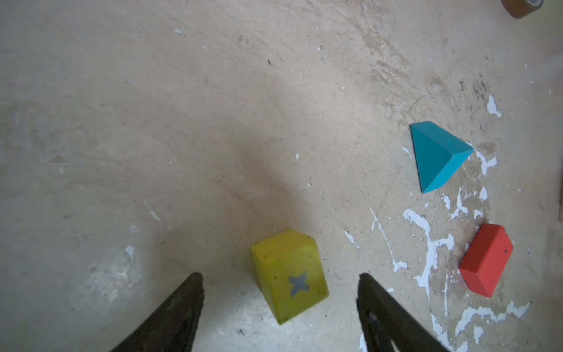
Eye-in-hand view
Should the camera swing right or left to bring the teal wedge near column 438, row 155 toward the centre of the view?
right
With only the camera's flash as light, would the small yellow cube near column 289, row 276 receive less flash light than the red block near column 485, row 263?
no
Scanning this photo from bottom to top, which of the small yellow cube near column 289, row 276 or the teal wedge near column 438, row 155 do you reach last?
the teal wedge
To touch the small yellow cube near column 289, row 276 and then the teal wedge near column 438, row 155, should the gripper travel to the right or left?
right
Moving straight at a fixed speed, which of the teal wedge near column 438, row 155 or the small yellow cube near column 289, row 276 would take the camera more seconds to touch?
the teal wedge
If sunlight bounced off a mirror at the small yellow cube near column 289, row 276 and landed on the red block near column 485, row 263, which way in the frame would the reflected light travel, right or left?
right
